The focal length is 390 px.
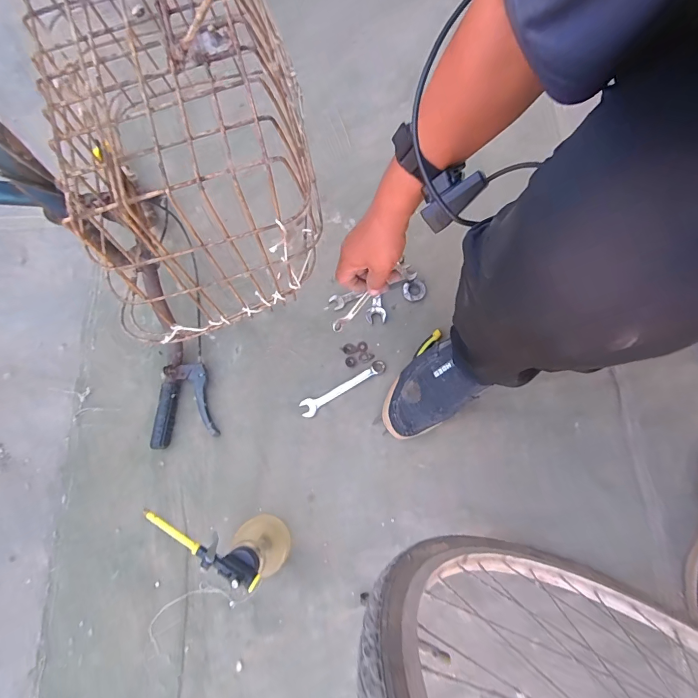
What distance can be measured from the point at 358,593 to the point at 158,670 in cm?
28.4

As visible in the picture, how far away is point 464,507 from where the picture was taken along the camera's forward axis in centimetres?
59.6

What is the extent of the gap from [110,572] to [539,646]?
59.2 cm

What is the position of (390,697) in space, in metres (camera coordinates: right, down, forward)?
(0.024, 0.203, 0.229)

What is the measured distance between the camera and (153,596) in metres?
0.555

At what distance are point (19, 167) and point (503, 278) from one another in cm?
47.3

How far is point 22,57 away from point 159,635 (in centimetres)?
111.3

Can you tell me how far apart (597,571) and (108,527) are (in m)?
0.703

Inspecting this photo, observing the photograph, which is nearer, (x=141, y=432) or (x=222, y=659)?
(x=222, y=659)

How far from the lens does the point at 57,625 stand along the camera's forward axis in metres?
0.540

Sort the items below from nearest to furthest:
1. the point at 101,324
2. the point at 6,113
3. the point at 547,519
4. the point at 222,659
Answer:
the point at 222,659 < the point at 547,519 < the point at 101,324 < the point at 6,113

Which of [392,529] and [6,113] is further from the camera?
[6,113]

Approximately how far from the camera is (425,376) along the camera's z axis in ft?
1.934

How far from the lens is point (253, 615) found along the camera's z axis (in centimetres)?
54.8

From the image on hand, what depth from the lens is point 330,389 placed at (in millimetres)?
643

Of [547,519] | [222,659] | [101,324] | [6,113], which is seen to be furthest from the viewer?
[6,113]

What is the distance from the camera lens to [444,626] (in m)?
0.561

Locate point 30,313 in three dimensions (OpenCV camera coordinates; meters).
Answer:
(-0.549, -0.061, 0.678)

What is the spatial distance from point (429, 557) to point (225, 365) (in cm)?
41.9

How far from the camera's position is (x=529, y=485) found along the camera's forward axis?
0.614 metres

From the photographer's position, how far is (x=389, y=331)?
2.206 ft

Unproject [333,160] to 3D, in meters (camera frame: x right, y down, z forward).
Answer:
(-0.030, -0.348, 0.728)

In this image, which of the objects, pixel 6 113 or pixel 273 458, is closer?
pixel 273 458
